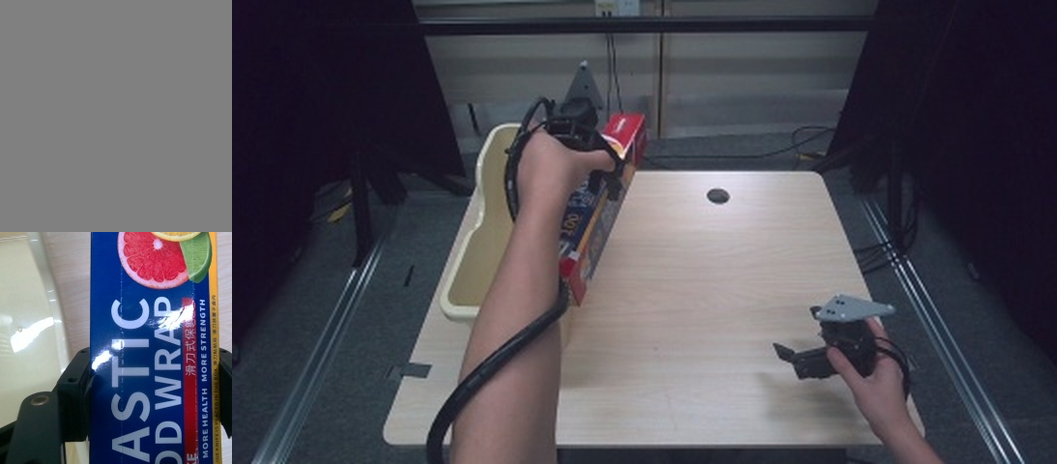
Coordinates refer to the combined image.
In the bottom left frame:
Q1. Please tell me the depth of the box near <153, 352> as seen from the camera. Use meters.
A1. about 0.084 m

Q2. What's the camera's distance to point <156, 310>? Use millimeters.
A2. about 85 mm

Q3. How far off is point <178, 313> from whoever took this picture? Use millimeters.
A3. about 84 mm

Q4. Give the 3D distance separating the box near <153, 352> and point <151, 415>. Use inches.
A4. about 1.0 in

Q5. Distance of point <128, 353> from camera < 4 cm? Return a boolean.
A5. false

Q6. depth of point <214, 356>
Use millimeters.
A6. about 83 mm

